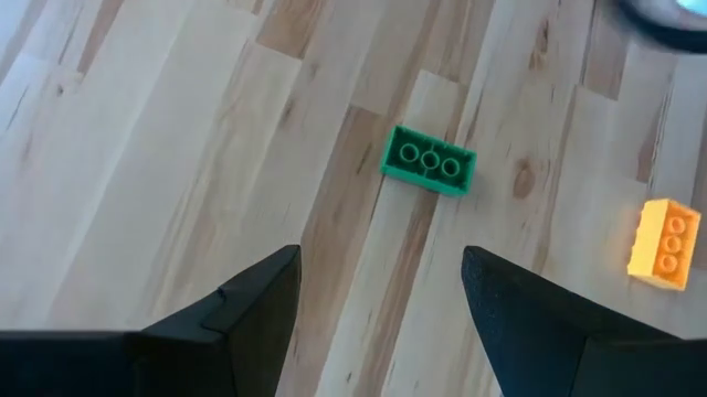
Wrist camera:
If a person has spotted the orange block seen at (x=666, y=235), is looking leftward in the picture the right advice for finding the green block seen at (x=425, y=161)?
yes

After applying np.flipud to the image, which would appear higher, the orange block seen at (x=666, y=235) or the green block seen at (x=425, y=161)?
the orange block

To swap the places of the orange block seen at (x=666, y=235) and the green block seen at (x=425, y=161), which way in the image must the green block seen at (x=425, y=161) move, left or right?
right

